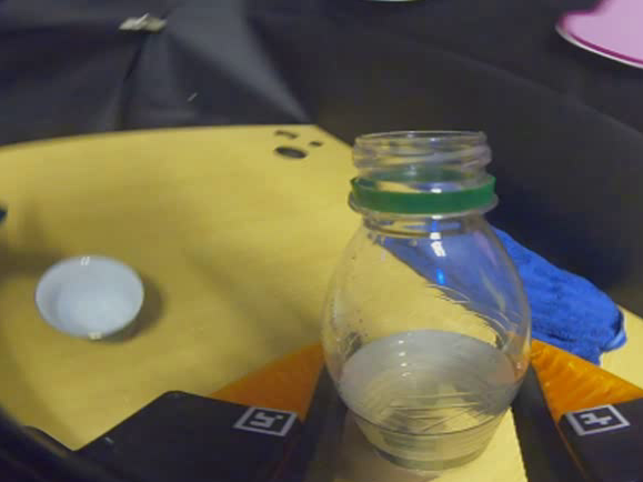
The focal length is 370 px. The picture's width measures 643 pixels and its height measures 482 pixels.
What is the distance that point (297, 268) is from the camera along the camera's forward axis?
1.094ft

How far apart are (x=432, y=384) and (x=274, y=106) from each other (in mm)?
662

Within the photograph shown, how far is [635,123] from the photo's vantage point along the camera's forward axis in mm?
220

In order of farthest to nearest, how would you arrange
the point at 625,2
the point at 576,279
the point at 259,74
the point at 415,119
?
the point at 259,74 → the point at 415,119 → the point at 576,279 → the point at 625,2

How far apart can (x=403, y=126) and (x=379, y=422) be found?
1.494 ft

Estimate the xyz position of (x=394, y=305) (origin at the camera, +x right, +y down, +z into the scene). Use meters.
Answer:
(0.018, 0.019, 0.087)

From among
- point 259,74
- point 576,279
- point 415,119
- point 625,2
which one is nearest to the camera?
point 625,2

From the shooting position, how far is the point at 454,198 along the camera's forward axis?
0.075m

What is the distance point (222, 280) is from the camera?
0.985ft

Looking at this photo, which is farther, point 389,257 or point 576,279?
point 576,279

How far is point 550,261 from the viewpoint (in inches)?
15.20

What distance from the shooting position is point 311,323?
0.279 m

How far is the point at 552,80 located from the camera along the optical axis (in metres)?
0.269

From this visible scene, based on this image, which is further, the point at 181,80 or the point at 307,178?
the point at 181,80

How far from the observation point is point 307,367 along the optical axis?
0.395 feet

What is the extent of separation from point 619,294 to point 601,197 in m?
0.159

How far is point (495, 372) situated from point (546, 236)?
370 mm

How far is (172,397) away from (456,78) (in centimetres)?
43.3

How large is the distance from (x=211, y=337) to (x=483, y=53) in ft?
1.361

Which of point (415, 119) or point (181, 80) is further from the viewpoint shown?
point (181, 80)

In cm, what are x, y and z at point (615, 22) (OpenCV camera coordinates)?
(25.7, -23.6, 18.1)

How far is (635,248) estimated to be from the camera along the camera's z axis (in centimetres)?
27.7

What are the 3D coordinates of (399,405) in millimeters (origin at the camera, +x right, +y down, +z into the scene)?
(20, 57, 95)
